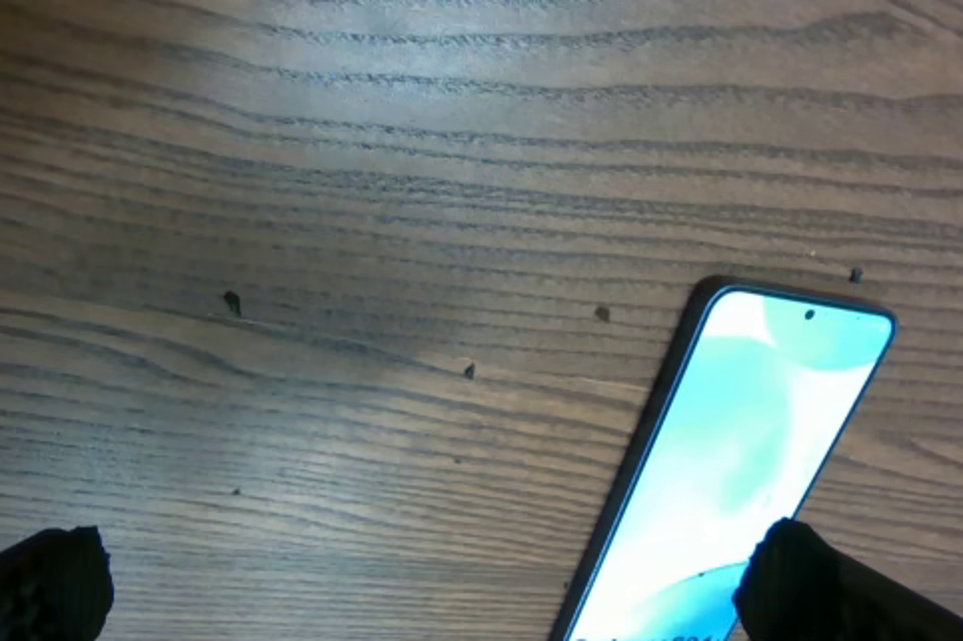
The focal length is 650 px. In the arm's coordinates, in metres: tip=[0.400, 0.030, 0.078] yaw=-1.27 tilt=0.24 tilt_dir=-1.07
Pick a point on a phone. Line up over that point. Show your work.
Phone: pixel (780, 348)
Where the gripper would land: (321, 338)
Gap right in the image ≈ 0.140 m
Gap up in the image ≈ -0.013 m
Image right, in the arm's axes = (cos(yaw), sin(yaw)) = (cos(-1.27), sin(-1.27)) = (0.296, -0.955)
Image up, in the arm's axes = (-sin(yaw), cos(yaw)) = (0.955, 0.296)
Move = gap right * image right + gap up * image up = 0.140 * (0.296, -0.955) + (-0.013) * (0.955, 0.296) = (0.029, -0.138) m
New position = tip + move = (0.400, 0.030) + (0.029, -0.138) = (0.429, -0.108) m
Distance to move = sqrt(0.029^2 + (-0.138)^2) = 0.141 m
Lined up to begin with (within 0.02 m)? 0.141 >= 0.02, so no
